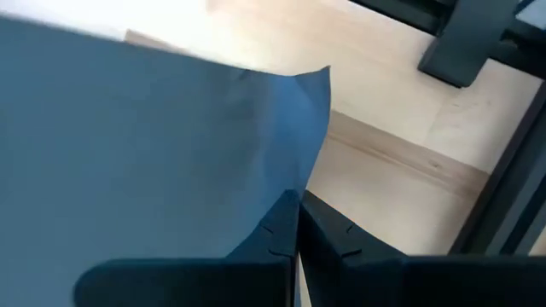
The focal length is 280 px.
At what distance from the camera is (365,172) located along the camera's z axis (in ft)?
0.519

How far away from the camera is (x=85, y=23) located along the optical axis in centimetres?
14.8

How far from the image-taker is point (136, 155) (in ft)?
0.563

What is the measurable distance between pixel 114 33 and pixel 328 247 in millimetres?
157

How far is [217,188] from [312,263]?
105mm

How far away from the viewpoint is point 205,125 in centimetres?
16.9

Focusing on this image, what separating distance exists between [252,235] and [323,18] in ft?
0.416

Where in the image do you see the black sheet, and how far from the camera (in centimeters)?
(146, 146), 17.1 centimeters

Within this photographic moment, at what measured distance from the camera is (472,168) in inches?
6.22

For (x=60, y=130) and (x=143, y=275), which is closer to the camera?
(x=143, y=275)

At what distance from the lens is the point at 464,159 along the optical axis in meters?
0.157

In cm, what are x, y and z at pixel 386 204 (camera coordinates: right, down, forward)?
(6.5, 2.8, 16.1)

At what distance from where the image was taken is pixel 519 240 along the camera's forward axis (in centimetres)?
15.6

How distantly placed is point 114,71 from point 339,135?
13.7cm

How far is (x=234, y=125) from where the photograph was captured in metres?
0.168

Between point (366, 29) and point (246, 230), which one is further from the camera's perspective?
point (246, 230)

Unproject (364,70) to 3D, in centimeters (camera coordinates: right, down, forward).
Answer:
(4.9, -4.7, 15.1)
